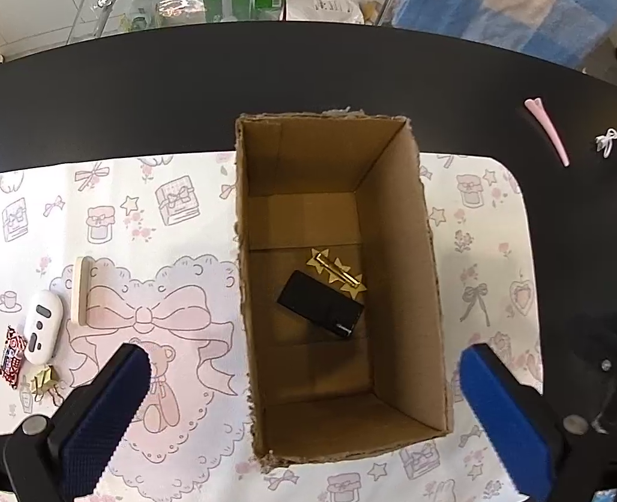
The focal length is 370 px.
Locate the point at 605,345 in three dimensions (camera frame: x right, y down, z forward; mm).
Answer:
(382, 126, 352)

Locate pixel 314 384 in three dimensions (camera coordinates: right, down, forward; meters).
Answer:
(0.005, 0.114, 0.303)

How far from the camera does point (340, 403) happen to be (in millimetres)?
283

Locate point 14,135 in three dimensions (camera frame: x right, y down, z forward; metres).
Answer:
(-0.342, -0.131, 0.313)

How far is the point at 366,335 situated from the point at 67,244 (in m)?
0.293

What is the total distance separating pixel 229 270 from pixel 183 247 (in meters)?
0.047

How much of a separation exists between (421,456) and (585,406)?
237 mm

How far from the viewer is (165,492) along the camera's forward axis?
10.65 inches

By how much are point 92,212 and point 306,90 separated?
24.7 cm

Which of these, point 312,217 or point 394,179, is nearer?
point 394,179

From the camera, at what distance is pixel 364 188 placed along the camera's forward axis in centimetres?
30.9

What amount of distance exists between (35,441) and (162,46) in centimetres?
41.6

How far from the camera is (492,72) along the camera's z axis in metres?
0.402

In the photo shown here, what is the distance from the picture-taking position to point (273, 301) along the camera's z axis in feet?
1.026

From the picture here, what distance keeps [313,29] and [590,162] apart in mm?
418

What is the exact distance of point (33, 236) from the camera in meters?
0.298

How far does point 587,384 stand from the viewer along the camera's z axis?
0.339 metres

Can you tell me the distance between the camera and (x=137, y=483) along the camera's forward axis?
0.268 meters

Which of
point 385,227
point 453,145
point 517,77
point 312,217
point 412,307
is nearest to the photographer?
point 412,307

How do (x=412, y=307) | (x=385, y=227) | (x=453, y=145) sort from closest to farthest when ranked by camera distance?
(x=412, y=307) → (x=385, y=227) → (x=453, y=145)

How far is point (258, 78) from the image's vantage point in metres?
0.356

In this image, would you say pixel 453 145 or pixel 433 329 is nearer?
pixel 433 329

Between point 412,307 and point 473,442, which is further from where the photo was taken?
point 473,442
